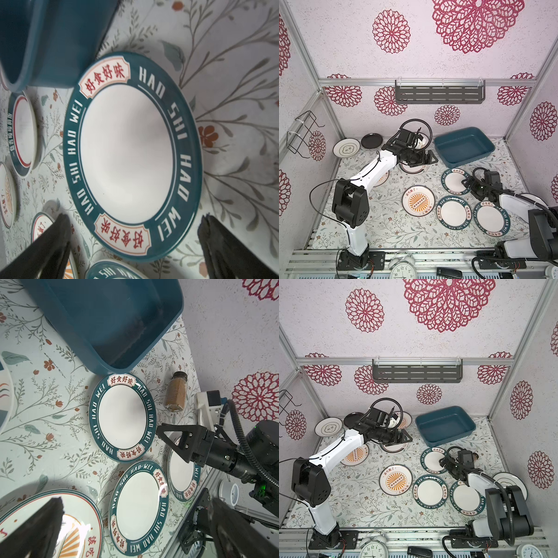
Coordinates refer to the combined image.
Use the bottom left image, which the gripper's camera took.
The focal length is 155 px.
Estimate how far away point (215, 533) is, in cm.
8.8
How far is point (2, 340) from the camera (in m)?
0.221
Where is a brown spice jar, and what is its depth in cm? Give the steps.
Location: (176, 393)
Edge pixels: (174, 411), (179, 371)
Span in pixels = sqrt((179 - 174)^2 + (411 - 371)^2) = 40 px
Actual span: about 11.4 cm
Distance from the camera = focal length * actual span / span in pixels = 155 * 11.4 / 40 = 44.2 cm
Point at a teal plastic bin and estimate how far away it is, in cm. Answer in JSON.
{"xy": [118, 315], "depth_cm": 35.5}
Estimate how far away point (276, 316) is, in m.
0.449
